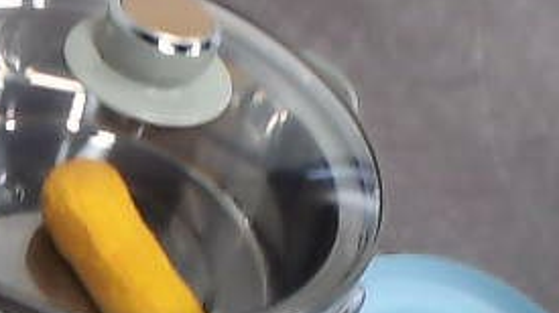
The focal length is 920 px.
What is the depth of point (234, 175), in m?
0.488
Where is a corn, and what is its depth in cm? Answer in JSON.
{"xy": [112, 242], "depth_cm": 42.3}
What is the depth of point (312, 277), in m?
0.422
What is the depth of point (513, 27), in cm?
91.9
